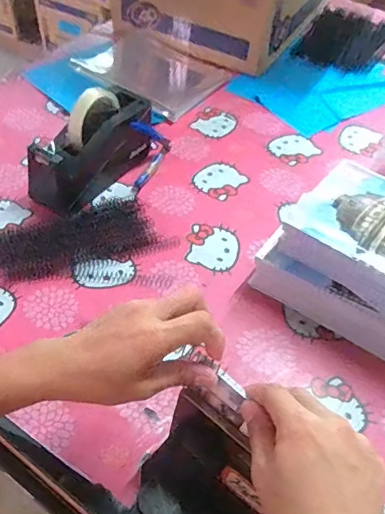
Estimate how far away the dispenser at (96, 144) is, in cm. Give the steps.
Endpoints: (28, 195), (149, 103)
Real span ≈ 21.8 cm
Apparent span = sqrt((149 - 28)^2 + (195 - 103)^2) = 152 px
Focal length ≈ 470 px
Depth = focal length * real span / apparent span = 470 * 21.8 / 152 = 67.4 cm
